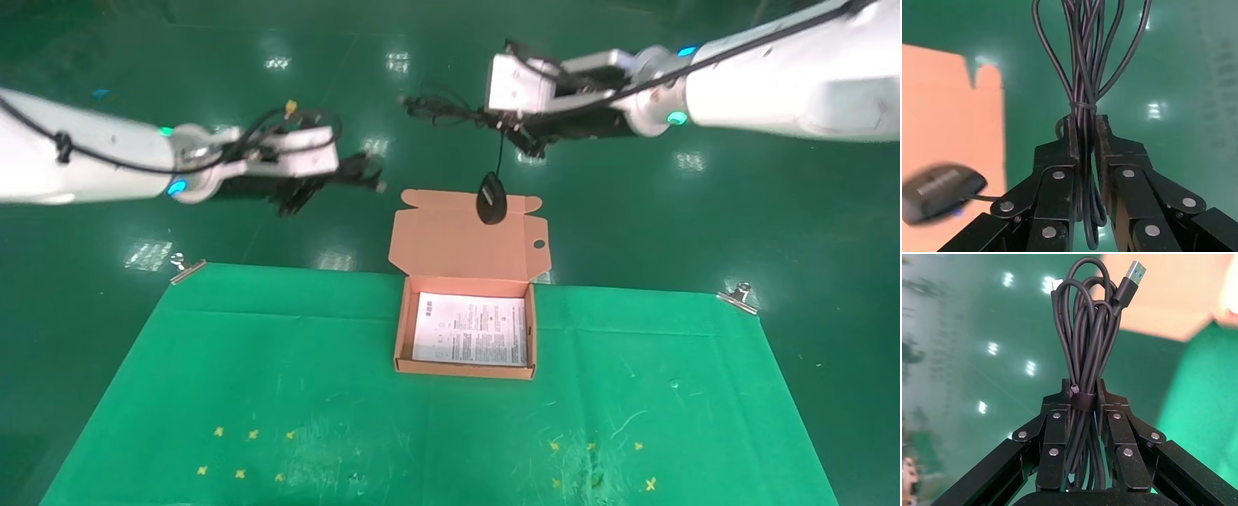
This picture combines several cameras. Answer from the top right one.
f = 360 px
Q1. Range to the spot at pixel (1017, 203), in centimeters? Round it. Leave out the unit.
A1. 10

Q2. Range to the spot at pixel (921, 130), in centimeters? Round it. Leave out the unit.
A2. 48

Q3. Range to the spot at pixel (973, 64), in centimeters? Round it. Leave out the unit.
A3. 62

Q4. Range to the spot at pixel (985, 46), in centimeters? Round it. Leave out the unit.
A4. 65

